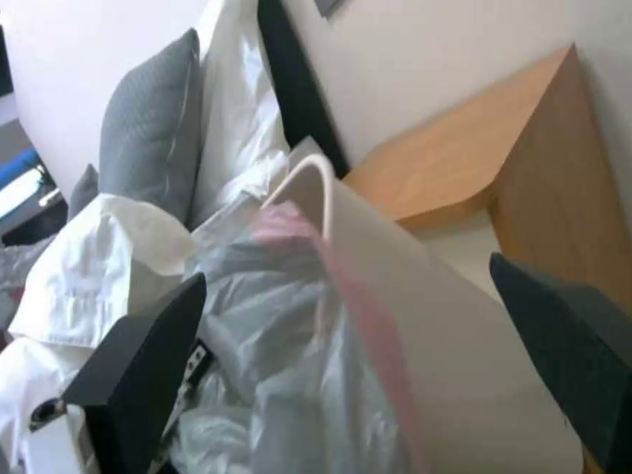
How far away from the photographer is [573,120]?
459mm

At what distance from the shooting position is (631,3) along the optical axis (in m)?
0.447

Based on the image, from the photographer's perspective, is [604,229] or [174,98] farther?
[174,98]

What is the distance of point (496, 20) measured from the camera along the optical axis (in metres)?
0.552

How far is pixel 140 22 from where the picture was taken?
1194 millimetres

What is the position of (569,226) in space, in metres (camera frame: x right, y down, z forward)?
(0.302, -0.009, 0.411)

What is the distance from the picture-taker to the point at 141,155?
0.680 m

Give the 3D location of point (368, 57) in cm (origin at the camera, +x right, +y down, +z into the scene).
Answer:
(10.8, -28.0, 72.9)

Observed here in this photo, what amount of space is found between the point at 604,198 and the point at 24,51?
2.880m

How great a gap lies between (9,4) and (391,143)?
7.788ft

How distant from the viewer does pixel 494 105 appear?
490 millimetres

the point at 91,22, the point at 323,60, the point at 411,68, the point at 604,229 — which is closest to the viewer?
the point at 604,229

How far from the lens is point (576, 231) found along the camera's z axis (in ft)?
1.389

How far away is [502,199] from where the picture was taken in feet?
1.045

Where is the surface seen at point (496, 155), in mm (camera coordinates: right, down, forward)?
(180, -61, 348)

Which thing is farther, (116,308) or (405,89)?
(405,89)

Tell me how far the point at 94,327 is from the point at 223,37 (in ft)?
1.716

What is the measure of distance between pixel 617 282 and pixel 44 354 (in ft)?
2.624

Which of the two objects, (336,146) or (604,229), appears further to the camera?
(336,146)

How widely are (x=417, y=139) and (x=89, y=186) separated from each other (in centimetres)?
113.9

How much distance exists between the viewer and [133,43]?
1285 millimetres

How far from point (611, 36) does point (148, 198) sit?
0.759 metres

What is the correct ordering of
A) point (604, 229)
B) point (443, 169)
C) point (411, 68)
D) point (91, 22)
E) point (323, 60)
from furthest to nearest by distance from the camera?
point (91, 22), point (323, 60), point (411, 68), point (604, 229), point (443, 169)
